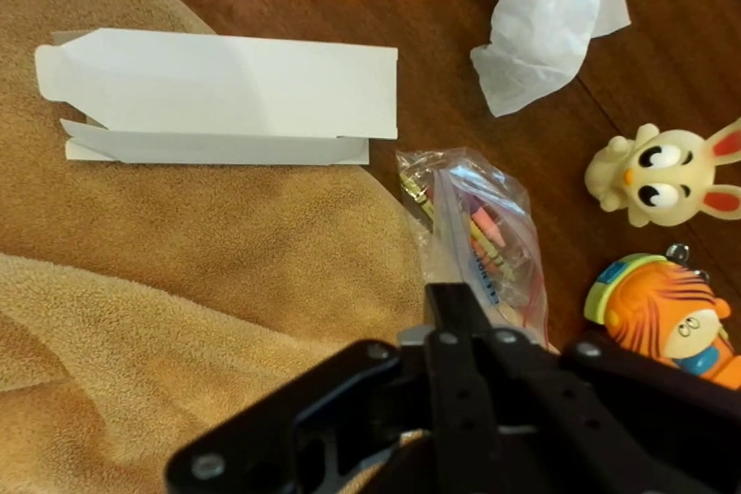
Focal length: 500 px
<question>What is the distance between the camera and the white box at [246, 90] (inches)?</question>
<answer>I'd estimate 11.2 inches.</answer>
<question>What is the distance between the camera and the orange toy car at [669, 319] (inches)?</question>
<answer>I'd estimate 14.7 inches.</answer>
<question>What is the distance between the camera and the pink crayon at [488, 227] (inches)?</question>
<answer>I'd estimate 14.0 inches.</answer>
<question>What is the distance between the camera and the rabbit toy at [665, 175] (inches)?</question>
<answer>I'd estimate 12.0 inches.</answer>
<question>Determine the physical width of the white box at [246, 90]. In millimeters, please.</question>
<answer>roughly 74 millimeters</answer>
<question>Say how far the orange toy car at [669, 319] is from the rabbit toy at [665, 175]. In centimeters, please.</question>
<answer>Just about 12.6 centimeters.</answer>
